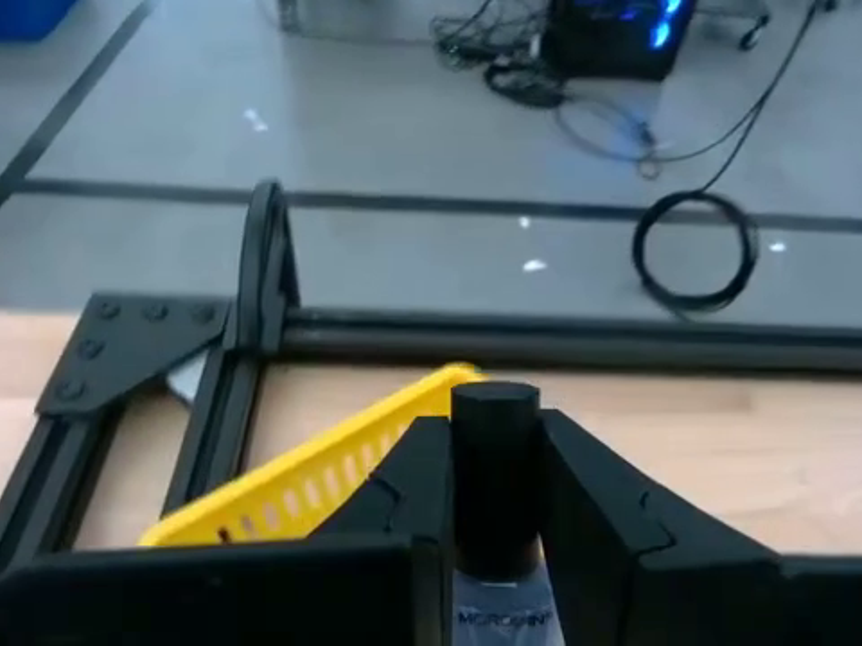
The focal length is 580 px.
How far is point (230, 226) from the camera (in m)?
1.563
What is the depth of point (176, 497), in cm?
20.3
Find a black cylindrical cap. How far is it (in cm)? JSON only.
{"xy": [496, 422], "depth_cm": 9.3}
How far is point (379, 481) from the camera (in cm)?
7.5
